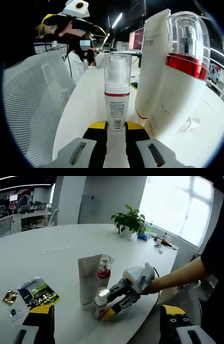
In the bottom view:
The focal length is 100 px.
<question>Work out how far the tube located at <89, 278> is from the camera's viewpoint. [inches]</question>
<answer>The tube located at <89, 278> sits about 8.9 inches away.</answer>
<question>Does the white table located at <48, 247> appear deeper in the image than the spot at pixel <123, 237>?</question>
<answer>No.</answer>
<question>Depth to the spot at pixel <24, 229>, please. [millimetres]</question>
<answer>Depth: 2498 millimetres.</answer>
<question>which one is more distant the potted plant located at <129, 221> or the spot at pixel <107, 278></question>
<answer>The potted plant located at <129, 221> is the more distant one.</answer>
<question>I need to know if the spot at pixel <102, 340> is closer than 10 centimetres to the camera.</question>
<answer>No.</answer>
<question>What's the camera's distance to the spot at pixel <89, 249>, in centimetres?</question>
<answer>I'd estimate 65.2 centimetres.</answer>
